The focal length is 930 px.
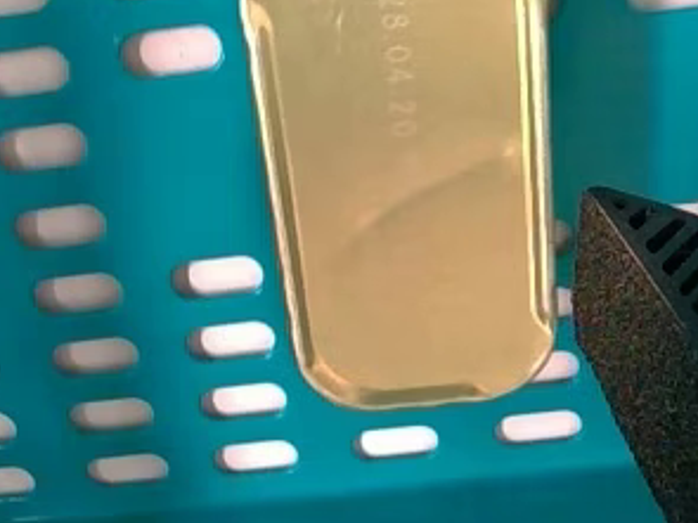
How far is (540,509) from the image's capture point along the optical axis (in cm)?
22.3

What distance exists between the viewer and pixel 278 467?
9.32 inches

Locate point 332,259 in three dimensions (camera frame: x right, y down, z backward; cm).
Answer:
(-0.3, -0.1, -16.1)

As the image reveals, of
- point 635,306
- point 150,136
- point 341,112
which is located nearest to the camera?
point 635,306

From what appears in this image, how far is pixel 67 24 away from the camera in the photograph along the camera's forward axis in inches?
7.40

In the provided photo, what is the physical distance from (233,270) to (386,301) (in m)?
0.061

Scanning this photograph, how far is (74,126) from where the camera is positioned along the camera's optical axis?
19.8cm

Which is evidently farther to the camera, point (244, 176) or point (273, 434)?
point (273, 434)

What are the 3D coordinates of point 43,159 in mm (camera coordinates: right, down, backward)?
(-67, -23, -202)

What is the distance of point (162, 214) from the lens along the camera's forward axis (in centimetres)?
20.5

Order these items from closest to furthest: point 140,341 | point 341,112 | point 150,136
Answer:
point 341,112, point 150,136, point 140,341

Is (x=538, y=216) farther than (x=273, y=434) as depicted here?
No

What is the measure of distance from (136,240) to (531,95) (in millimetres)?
100

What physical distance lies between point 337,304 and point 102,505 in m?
0.113

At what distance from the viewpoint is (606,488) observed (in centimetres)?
22.3

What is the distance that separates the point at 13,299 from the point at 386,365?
10.0 cm

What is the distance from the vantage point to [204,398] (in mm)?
230

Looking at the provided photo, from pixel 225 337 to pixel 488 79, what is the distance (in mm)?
102

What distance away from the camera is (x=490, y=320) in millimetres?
164

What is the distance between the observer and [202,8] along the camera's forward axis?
187 millimetres

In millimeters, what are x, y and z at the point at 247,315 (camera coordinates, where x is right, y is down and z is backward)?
(-24, 12, -216)

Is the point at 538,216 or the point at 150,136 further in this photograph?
the point at 150,136

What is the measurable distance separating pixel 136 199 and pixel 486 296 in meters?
0.085
